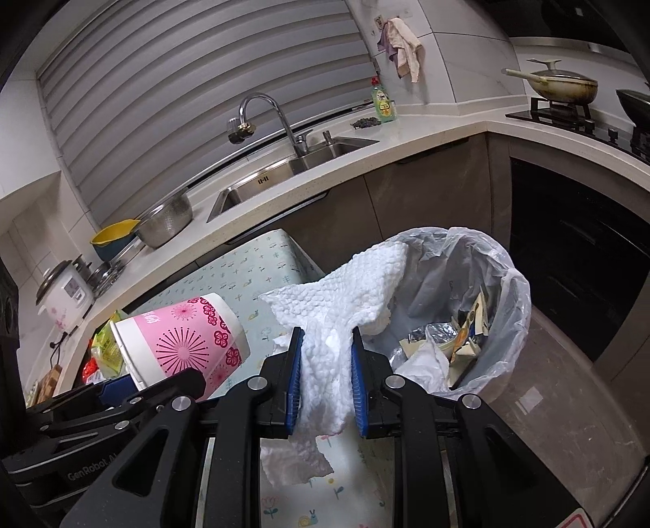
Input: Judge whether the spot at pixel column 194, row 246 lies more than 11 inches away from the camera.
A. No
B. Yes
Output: B
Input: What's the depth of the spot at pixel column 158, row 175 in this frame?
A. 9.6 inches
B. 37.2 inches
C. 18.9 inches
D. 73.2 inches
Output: B
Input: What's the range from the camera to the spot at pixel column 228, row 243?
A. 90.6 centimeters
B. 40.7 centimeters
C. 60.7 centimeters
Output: C
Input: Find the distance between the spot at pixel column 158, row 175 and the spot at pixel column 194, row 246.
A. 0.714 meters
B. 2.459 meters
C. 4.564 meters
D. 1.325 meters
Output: A
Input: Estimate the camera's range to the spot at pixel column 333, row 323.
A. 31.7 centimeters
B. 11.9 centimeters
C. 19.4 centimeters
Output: B
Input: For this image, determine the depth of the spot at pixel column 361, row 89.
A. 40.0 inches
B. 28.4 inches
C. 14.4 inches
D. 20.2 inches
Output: A
